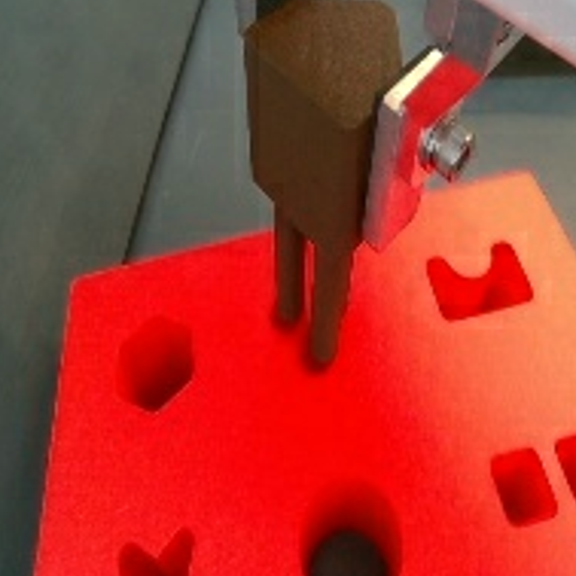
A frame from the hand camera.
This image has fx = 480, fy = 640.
Prompt: Give me the direct distance from point (x=489, y=364) to point (x=129, y=233). Use cm. Answer in JSON.
Response: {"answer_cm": 21.5}

Prompt: Report the point-to-point distance between point (x=22, y=455) and point (x=132, y=522). Use cm. Answer in JSON.
Response: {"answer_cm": 8.1}

Prompt: Identify whichever of point (x=129, y=233) and point (x=309, y=425) lies farther from the camera. Answer in JSON.
Response: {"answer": "point (x=129, y=233)"}

Prompt: is point (x=489, y=364) further away than 10 cm from cam
Answer in JSON.
Response: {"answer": true}

Prompt: is the camera less than 13 cm away from point (x=129, y=163)
Answer in JSON.
Response: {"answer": false}

